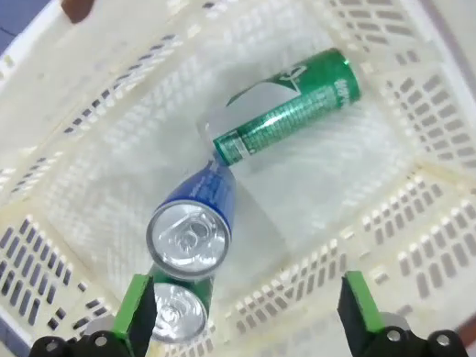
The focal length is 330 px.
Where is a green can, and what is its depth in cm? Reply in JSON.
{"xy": [288, 106], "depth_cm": 24.9}
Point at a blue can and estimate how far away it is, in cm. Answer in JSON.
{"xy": [192, 221], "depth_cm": 18.9}
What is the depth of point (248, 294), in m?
0.34
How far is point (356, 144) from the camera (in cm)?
30.3
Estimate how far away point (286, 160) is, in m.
0.31
